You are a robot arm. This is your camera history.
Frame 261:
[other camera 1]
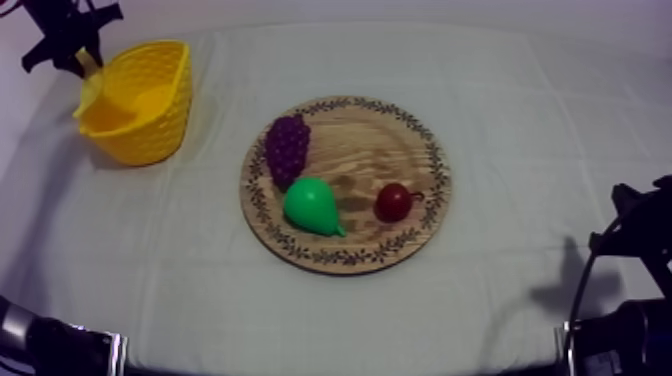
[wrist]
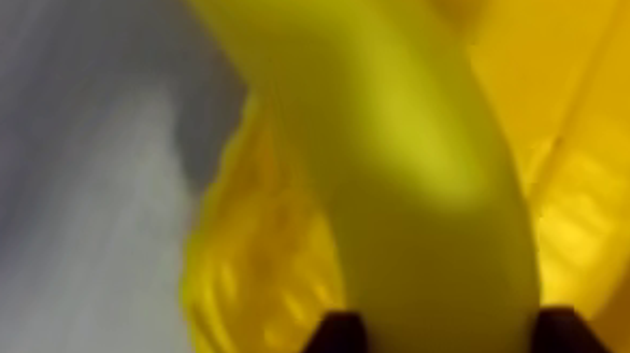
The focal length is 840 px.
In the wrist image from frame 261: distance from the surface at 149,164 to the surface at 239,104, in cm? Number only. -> 4.7
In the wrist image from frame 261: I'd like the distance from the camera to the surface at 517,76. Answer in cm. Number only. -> 30.7
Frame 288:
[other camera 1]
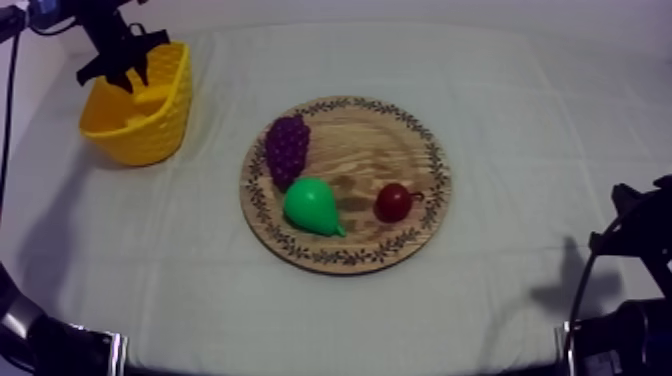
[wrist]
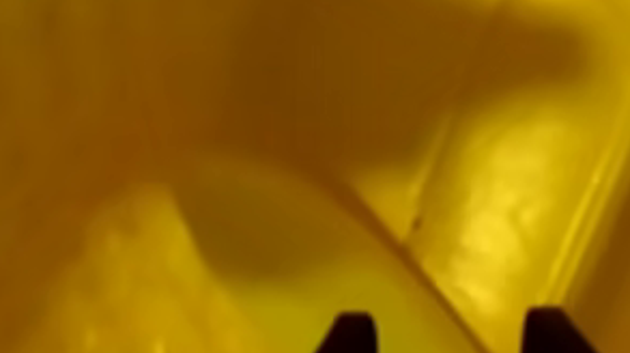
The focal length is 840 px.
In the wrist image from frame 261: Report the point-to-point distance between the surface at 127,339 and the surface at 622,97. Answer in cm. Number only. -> 23.1
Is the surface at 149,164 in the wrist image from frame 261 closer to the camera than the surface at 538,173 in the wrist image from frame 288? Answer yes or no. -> no
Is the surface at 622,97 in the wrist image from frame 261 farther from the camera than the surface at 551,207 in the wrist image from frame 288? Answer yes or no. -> yes
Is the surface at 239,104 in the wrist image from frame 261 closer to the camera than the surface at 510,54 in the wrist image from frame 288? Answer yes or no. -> no
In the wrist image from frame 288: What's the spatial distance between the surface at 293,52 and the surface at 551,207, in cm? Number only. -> 8.2
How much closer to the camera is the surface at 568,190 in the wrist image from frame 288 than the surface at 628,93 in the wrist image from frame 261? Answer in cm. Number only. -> 8.7
